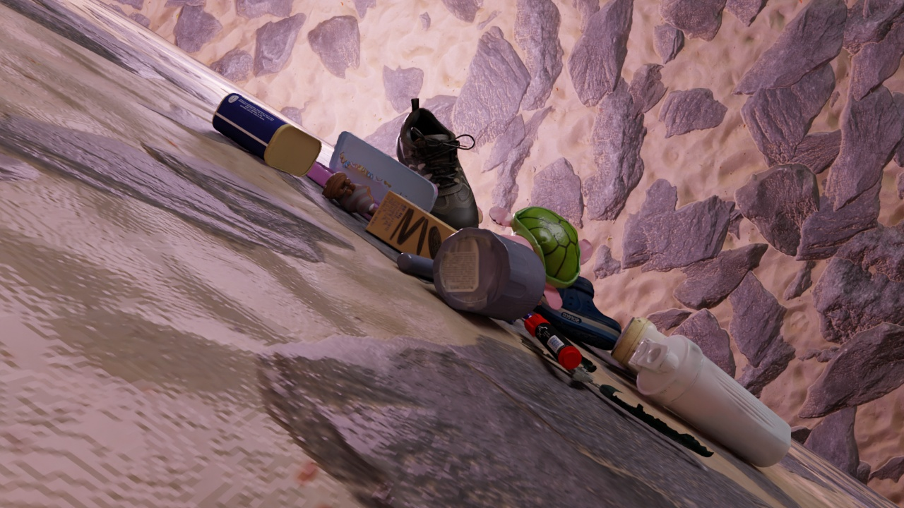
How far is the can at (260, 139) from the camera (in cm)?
82.1
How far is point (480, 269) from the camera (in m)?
0.603
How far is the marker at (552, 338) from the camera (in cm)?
64.1
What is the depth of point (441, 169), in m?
0.913
